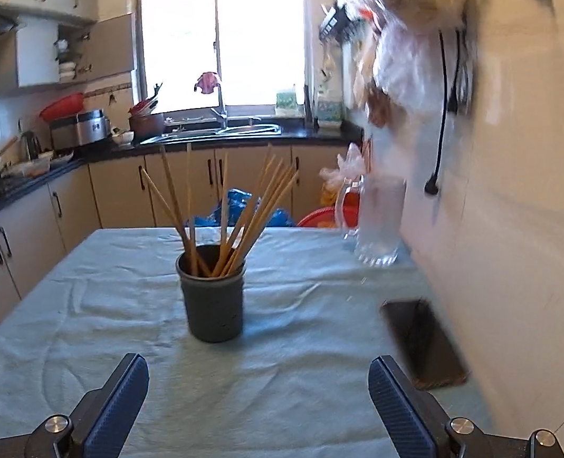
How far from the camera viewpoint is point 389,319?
41.8cm

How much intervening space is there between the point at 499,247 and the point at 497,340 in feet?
0.523

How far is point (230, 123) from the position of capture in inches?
75.93

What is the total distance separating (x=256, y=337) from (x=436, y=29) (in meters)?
0.656

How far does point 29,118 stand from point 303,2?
6.130ft

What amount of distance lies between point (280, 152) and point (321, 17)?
102.2cm

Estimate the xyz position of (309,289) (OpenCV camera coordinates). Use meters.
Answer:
(0.043, 0.093, 0.492)

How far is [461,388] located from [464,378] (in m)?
0.013

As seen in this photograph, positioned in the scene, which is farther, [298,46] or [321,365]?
[298,46]

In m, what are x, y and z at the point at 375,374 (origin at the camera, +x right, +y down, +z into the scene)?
(0.035, 0.052, 0.105)

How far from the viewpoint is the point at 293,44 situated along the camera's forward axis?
1.862 meters

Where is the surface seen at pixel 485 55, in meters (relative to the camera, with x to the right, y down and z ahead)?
(0.378, -0.335, 0.451)

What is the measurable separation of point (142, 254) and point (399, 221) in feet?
1.594

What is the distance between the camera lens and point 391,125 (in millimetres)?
1046

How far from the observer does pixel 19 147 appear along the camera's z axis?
1423mm

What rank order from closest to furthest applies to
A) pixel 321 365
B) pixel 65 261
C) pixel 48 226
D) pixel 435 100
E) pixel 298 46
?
pixel 321 365
pixel 65 261
pixel 435 100
pixel 48 226
pixel 298 46

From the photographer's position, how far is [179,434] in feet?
0.840

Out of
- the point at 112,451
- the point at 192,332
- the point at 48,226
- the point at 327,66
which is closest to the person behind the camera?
the point at 112,451

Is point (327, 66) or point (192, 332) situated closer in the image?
point (192, 332)

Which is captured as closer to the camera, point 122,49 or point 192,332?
point 192,332

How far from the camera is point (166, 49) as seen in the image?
1860 mm

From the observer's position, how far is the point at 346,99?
1.652 metres

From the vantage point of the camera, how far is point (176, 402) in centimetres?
29.3
